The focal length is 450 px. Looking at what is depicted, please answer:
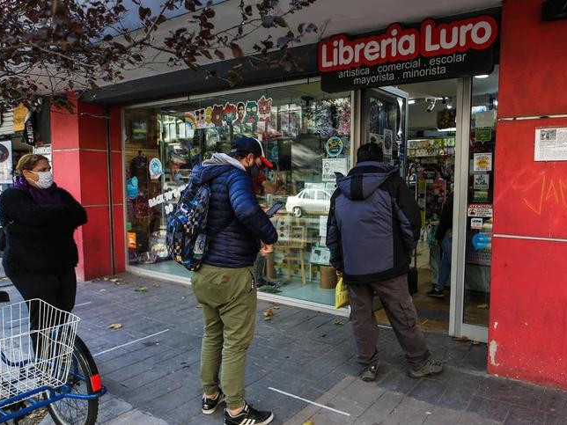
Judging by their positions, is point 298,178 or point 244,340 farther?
point 298,178

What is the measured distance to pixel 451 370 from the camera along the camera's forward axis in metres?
3.82

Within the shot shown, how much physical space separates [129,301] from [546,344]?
15.9ft

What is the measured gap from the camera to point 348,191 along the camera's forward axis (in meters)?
3.55

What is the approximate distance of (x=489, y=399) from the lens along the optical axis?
3.33 meters

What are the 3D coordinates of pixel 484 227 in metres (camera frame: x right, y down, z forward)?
(1.94, 0.14, 4.34)

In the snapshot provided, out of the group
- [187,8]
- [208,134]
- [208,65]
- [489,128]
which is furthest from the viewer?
[208,134]

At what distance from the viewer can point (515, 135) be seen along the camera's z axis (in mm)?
3483

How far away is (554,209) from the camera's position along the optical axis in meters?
3.38

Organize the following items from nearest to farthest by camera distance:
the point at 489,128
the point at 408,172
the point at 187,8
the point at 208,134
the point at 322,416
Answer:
the point at 187,8
the point at 322,416
the point at 489,128
the point at 208,134
the point at 408,172

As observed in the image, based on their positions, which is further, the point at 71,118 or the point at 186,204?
the point at 71,118

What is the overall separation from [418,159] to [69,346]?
25.7 ft

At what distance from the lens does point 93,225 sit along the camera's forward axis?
7315 millimetres

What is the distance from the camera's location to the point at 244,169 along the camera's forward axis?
2993 millimetres

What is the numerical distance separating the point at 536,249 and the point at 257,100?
153 inches

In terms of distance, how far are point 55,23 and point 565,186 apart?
3.41 m

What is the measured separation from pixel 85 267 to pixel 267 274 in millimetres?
3049

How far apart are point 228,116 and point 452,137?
4.92m

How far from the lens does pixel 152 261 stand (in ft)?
24.8

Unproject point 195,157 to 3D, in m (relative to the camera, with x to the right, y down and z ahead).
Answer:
(-1.34, -0.85, 6.91)

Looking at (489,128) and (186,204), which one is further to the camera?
(489,128)

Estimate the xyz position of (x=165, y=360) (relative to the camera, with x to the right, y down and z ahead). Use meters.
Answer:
(-1.08, 1.36, 4.14)

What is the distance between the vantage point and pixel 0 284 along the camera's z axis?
7302 mm
